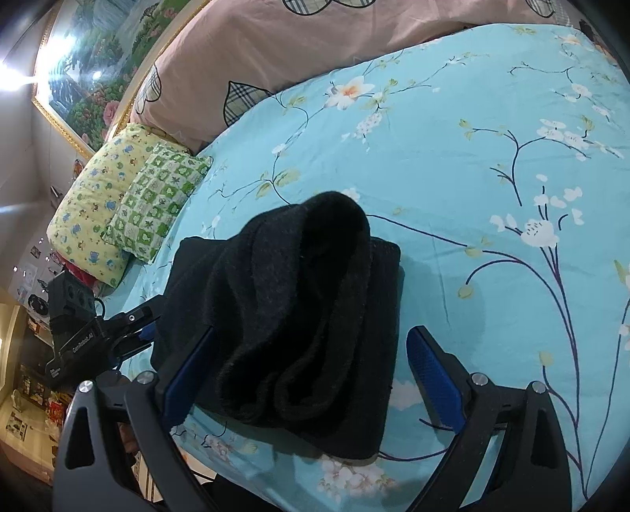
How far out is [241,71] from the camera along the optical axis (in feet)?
1.51

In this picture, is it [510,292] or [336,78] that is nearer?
[510,292]

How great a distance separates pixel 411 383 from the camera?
0.354 feet

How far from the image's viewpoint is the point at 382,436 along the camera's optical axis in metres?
0.10

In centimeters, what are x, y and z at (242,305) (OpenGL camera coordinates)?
(-3.3, -2.2, -10.9)

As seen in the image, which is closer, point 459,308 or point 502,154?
point 459,308

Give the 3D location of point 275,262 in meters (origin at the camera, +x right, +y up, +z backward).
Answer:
(-0.015, -0.002, -0.099)

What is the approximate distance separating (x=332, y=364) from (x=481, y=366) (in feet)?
0.24

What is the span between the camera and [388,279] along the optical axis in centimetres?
12.7

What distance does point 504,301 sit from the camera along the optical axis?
9.6 cm

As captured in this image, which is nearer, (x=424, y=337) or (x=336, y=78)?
(x=424, y=337)

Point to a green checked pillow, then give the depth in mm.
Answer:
(157, 205), 548 mm

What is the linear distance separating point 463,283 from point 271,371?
110mm

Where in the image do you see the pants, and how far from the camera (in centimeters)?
[291,315], 9.4 centimeters

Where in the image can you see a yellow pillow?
[94, 205]

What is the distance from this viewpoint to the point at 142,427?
42mm

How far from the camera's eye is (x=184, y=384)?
0.07 metres

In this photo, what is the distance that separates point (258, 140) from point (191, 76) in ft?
1.03

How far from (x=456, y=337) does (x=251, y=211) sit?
1.016 feet

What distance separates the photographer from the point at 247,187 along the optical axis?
0.39m
